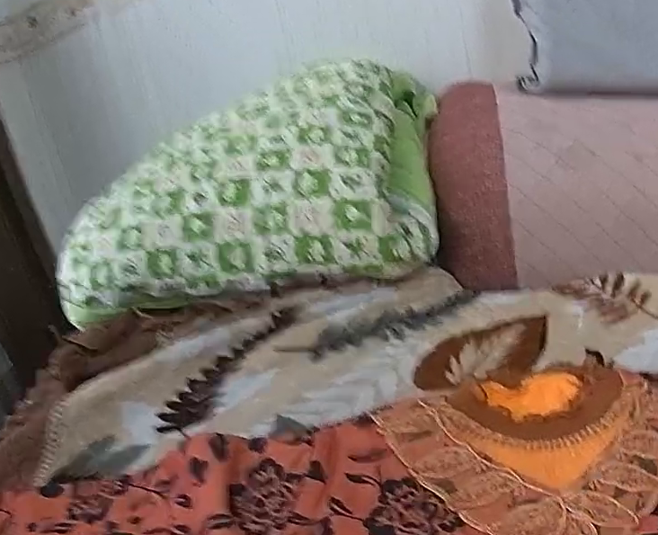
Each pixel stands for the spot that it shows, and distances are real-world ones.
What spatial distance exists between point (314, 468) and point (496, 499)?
0.486 feet

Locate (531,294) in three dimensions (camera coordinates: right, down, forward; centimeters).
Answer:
(23.8, 2.7, 62.2)

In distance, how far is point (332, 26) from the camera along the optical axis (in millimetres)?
877

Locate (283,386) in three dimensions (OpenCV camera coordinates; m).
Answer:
(-0.046, 0.118, 0.543)

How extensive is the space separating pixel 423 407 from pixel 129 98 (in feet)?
2.87

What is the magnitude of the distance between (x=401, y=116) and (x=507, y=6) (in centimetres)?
26.2

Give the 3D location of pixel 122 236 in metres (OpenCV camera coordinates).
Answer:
(-0.268, -0.049, 0.686)

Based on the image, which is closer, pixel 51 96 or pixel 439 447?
pixel 439 447

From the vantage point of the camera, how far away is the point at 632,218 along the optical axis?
602 millimetres

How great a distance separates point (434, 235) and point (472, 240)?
3.03 inches

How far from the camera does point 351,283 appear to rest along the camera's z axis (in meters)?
0.64

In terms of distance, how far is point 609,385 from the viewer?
43.9 centimetres

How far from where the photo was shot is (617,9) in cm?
63.3

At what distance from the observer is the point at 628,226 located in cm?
60.5

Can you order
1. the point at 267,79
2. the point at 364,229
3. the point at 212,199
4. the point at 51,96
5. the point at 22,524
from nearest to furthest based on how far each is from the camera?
the point at 22,524 < the point at 364,229 < the point at 212,199 < the point at 267,79 < the point at 51,96

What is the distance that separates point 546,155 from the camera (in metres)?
0.64

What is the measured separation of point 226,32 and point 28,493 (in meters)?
0.79

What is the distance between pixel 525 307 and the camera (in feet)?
1.96

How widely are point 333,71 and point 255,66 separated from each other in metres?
0.21

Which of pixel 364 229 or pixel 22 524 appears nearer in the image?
pixel 22 524

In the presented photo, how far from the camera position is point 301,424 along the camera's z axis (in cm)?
48.9

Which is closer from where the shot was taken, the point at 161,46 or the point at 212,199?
the point at 212,199

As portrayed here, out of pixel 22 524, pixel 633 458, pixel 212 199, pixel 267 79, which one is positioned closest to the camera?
pixel 633 458
